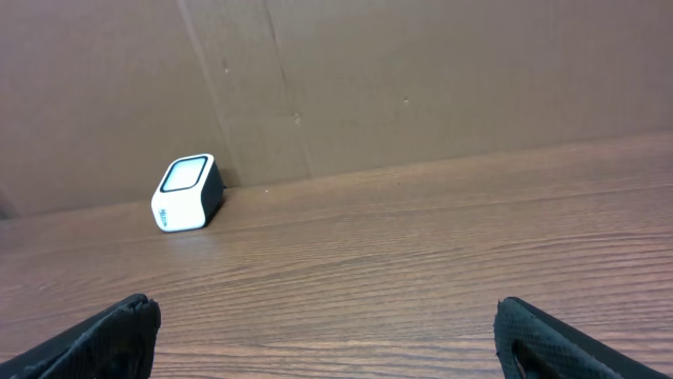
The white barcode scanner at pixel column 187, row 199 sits 543 millimeters from the camera.
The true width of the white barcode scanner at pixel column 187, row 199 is 120 millimeters.
